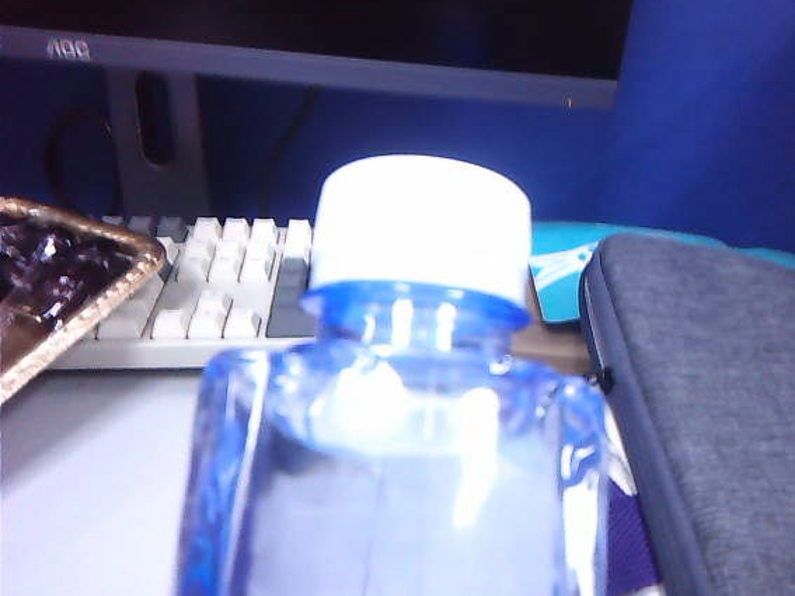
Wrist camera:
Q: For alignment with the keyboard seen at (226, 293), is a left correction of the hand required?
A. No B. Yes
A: B
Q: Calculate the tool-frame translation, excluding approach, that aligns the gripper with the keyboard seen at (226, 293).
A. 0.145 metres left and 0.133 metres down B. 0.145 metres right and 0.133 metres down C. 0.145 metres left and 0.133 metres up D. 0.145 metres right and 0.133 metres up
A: A
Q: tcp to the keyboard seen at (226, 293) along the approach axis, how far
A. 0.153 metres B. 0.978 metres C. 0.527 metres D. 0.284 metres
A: D
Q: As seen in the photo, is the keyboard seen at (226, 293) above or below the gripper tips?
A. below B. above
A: B
